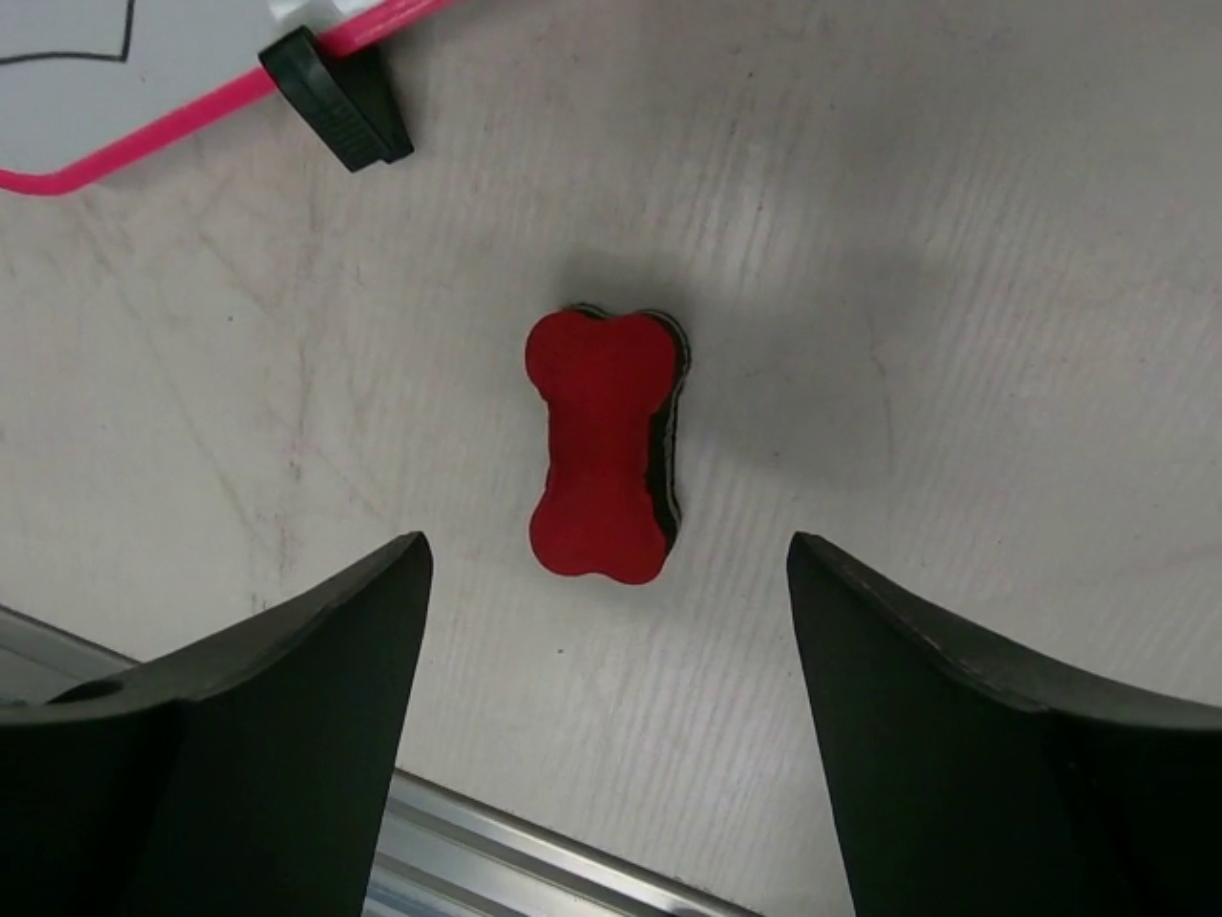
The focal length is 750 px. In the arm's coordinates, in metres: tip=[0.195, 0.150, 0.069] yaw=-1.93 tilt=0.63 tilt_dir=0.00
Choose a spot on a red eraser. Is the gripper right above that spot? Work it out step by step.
Red eraser: pixel (608, 373)
Spot straight below the gripper: (652, 487)
Error right in the image ≈ -0.011 m
Error up in the image ≈ 0.029 m
Image right, in the arm's axes = (cos(yaw), sin(yaw)) = (cos(-1.93), sin(-1.93)) = (-0.352, -0.936)
Image up, in the arm's axes = (-sin(yaw), cos(yaw)) = (0.936, -0.352)
Move = error right × image right + error up × image up = -0.011 × (-0.352, -0.936) + 0.029 × (0.936, -0.352) = (0.031, 0.000) m
Target = tip + move = (0.195, 0.150) + (0.031, 0.000) = (0.226, 0.150) m
Length of the move = √(0.031² + 0.000²) = 0.031 m
Lined up (within 0.02 m)? 0.031 ≥ 0.02, so no
